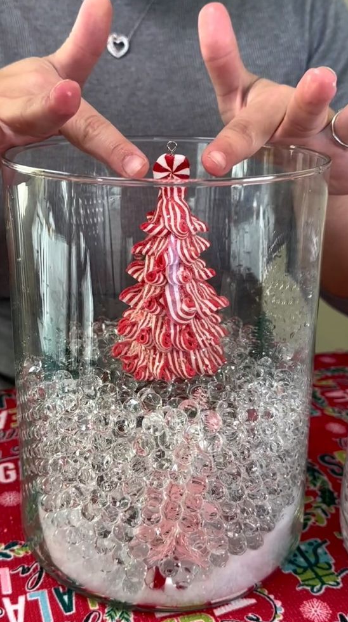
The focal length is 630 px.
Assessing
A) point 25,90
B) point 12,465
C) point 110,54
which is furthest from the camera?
point 110,54

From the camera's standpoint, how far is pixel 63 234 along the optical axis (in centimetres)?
34

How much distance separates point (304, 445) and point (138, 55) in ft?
1.76

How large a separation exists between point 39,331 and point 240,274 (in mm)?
122

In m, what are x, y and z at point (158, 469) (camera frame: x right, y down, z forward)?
(-0.01, 0.08, 0.33)

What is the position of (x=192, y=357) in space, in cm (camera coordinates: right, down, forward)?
(1, 3, 35)

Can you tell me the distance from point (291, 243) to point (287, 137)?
10cm

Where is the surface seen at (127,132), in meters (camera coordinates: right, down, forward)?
(-0.06, -0.21, 0.75)

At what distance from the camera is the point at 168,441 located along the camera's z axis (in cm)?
33

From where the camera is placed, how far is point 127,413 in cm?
33

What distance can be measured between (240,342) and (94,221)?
0.12m

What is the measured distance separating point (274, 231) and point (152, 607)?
214 mm

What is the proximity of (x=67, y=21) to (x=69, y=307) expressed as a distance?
0.52m

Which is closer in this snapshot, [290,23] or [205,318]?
[205,318]

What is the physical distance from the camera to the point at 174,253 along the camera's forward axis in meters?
0.34

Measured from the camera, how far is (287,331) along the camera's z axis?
0.38 meters

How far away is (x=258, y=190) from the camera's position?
1.06ft

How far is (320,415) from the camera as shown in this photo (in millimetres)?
536

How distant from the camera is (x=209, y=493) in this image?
336 millimetres

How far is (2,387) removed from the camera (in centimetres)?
81

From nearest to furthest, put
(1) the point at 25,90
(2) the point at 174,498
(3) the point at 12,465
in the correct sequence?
1. (2) the point at 174,498
2. (1) the point at 25,90
3. (3) the point at 12,465

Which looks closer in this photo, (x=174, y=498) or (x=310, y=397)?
(x=174, y=498)
